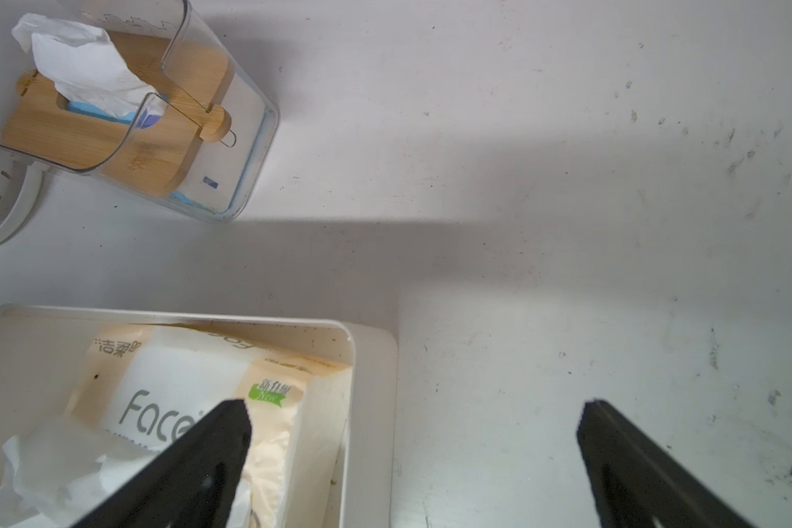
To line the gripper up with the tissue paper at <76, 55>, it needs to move 19.9 centimeters to the left.
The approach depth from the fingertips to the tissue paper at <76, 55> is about 15.8 centimeters.
